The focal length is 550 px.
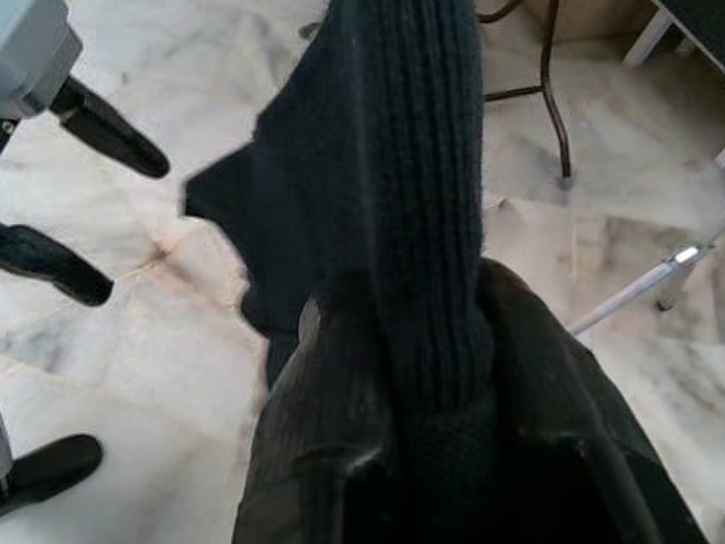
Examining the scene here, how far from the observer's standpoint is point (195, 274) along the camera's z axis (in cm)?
98.2

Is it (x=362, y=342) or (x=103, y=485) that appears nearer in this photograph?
(x=362, y=342)

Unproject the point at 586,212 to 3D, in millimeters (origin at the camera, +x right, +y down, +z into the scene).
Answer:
(514, -136, 1240)

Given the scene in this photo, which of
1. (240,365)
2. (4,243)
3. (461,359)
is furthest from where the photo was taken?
(240,365)

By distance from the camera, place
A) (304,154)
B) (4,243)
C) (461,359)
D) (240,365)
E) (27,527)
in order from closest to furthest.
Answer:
1. (461,359)
2. (304,154)
3. (4,243)
4. (27,527)
5. (240,365)

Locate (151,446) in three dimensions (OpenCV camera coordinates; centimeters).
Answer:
(-31.6, 26.2, 82.2)

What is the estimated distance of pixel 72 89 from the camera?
25.7cm

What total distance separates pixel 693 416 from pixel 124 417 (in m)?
1.022

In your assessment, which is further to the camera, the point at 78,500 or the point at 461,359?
the point at 78,500

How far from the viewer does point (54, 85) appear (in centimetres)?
21.7

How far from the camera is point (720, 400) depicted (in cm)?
106.3

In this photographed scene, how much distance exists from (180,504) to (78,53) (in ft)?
2.366

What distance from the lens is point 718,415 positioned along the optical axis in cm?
104.4

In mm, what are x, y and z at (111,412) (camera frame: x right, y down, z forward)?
(-382, 214, 834)

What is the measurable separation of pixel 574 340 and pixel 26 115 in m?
0.221

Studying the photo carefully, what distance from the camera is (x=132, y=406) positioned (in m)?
0.845

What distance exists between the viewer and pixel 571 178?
1.286 meters

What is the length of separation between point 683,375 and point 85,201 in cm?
120.7

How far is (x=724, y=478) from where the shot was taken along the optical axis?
97.7 centimetres

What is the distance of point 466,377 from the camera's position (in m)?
0.061

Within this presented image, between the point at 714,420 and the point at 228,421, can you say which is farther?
the point at 714,420

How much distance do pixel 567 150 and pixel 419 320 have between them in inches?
50.37

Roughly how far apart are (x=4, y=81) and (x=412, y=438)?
208 millimetres
